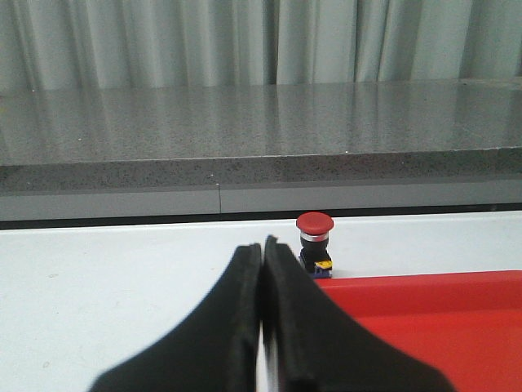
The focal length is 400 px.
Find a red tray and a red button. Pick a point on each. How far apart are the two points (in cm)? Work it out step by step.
Red tray: pixel (457, 322), depth ≈ 37.4 cm
Red button: pixel (316, 224), depth ≈ 40.6 cm
Gap in the image plane ≈ 15.4 cm
Depth gap = 40.6 − 37.4 = 3.2 cm
Distance = √(gap in the image plane² + depth gap²) = √(15.4² + 3.2²) = 15.7 cm
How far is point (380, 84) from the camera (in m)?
1.070
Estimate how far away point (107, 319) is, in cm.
39.8
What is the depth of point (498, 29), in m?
1.125
